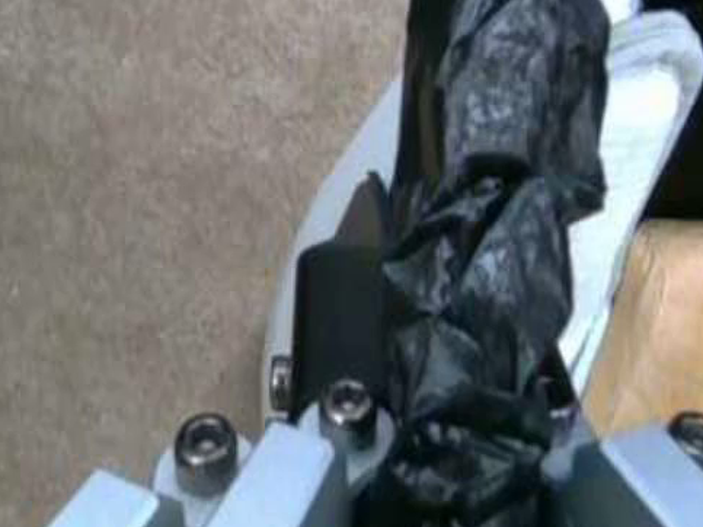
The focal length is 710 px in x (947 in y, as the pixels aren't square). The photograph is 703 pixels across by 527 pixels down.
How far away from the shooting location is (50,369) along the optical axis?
1.194 feet

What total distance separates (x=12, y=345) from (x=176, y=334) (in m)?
0.084

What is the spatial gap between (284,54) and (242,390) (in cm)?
17.7

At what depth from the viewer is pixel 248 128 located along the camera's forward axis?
1.458 feet

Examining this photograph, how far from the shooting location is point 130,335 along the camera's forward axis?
15.04 inches

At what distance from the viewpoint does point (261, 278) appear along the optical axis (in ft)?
1.365

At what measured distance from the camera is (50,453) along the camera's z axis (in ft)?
1.153

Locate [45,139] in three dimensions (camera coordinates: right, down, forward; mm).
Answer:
(-177, -54, 402)

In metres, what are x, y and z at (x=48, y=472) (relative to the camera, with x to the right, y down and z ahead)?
(-0.150, 0.077, 0.349)

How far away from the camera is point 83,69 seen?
423 millimetres

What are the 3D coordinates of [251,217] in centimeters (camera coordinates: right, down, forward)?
(-6.1, -2.1, 42.6)

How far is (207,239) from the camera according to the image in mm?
413

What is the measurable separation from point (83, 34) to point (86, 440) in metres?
0.191

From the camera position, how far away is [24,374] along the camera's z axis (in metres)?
0.359

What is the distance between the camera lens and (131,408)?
1.216 feet
